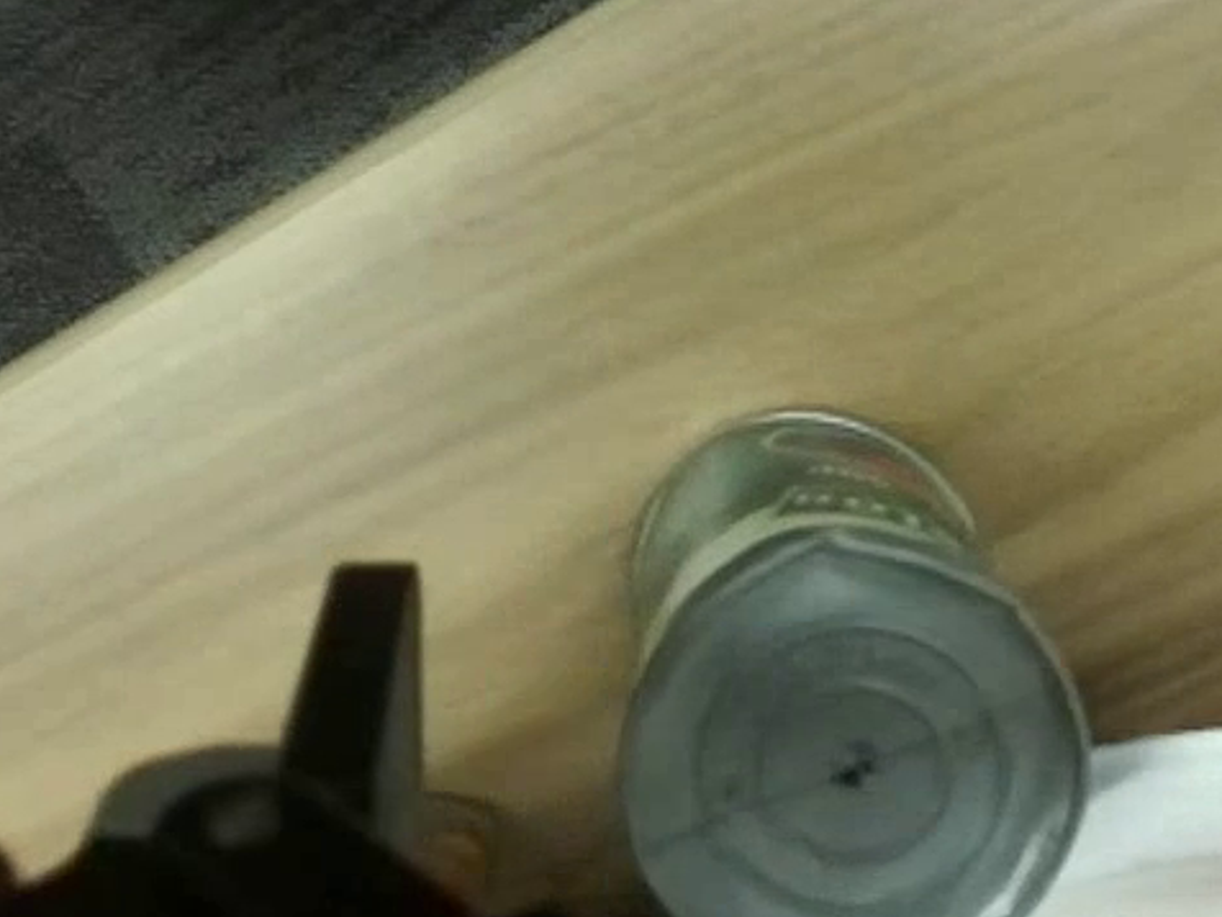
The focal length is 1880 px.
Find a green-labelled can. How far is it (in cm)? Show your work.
Pixel: (858, 741)
Edge pixels: (635, 691), (1078, 710)
Size in pixels = sqrt((1078 - 635)^2 + (710 - 691)^2) = 443 px
True size: about 4.2 cm
Depth = focal length * true size / size in pixels = 1880 * 4.2 / 443 = 17.8 cm
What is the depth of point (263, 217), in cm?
23.7
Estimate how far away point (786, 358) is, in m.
0.235
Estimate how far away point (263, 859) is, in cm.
11.1
